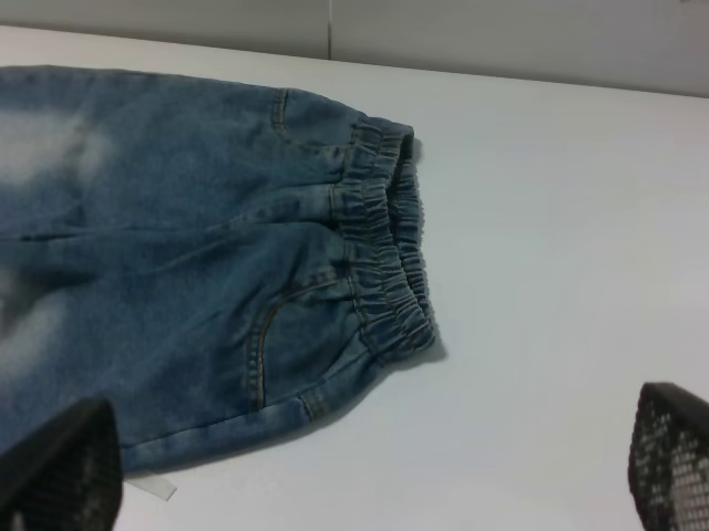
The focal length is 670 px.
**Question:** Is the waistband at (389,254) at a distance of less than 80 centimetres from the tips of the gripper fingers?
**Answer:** Yes.

